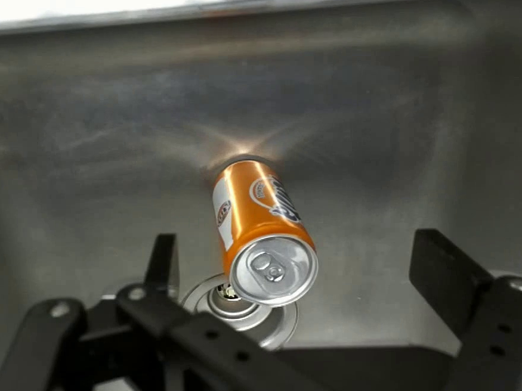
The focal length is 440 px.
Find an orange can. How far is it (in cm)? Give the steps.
Pixel: (271, 258)
Edges: (224, 251), (298, 214)
Size in the image = √((298 − 224)² + (251 − 214)²) = 83 px
Physical size ≈ 5.2 cm
Distance from the camera = focal length × physical size / size in the image = 440 × 5.2 / 83 = 27.6 cm
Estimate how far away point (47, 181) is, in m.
0.332
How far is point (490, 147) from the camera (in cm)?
28.9
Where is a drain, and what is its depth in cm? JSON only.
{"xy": [265, 322], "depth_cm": 43.8}
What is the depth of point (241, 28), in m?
0.291
